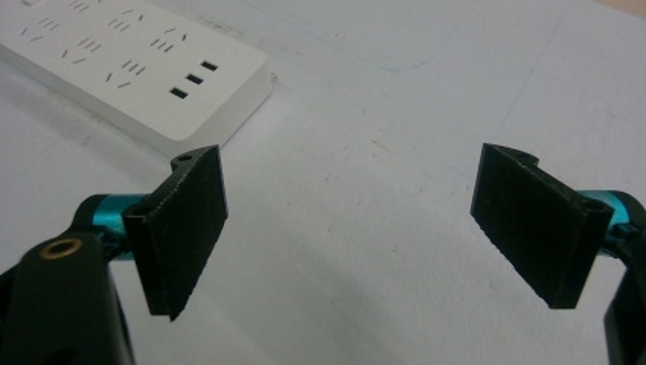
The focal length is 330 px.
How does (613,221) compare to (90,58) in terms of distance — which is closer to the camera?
(613,221)

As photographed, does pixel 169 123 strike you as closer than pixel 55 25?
Yes

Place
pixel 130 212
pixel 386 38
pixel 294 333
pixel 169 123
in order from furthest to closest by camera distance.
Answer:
pixel 386 38 > pixel 169 123 > pixel 294 333 > pixel 130 212

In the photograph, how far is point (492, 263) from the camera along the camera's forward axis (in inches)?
7.07

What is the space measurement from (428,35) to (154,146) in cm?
23.1

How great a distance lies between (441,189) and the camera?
0.203 metres

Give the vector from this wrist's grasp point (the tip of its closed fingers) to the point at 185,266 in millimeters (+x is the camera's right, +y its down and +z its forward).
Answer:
(-44, 15, -28)

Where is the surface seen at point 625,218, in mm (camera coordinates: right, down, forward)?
(71, 9, 77)

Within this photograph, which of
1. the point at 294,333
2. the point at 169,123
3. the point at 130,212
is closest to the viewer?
the point at 130,212

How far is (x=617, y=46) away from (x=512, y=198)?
0.953 ft

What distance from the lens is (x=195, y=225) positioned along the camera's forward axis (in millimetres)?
91

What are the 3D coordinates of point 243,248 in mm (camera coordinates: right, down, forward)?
(-44, 37, 183)

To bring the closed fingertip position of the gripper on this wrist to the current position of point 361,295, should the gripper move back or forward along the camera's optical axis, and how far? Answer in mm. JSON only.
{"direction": "forward", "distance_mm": 58}

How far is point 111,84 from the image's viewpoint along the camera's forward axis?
8.08 inches

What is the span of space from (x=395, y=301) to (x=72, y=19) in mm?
290

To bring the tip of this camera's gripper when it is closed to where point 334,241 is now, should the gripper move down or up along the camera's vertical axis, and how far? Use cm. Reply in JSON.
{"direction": "down", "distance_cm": 2.7}

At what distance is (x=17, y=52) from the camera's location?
8.62 inches

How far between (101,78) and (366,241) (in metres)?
0.193

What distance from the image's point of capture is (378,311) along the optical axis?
0.548 feet

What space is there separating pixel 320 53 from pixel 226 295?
7.58 inches

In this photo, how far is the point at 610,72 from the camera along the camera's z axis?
0.258m

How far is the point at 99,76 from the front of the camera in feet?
0.683

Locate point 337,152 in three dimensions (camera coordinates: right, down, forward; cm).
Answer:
(1.0, -1.9, 21.6)

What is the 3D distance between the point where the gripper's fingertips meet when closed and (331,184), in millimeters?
92

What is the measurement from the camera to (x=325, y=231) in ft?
0.617

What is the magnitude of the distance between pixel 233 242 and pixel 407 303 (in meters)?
0.098
